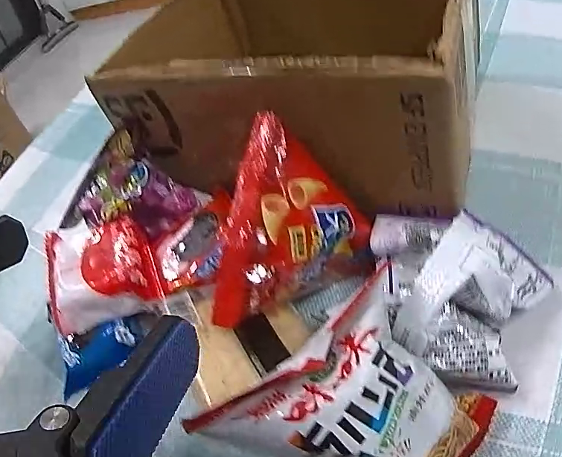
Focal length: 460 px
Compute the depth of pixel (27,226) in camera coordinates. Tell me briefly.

About 13.8 in from the camera.

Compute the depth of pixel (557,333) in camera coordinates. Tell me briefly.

About 7.0 in from the camera.

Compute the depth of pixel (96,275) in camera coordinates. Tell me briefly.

About 8.7 in from the camera.

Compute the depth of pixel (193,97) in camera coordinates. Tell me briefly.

About 8.6 in from the camera.

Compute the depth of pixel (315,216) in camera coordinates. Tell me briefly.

About 7.7 in from the camera.

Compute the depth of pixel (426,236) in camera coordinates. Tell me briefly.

About 7.4 in from the camera.

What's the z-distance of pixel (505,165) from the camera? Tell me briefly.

About 9.7 in from the camera.

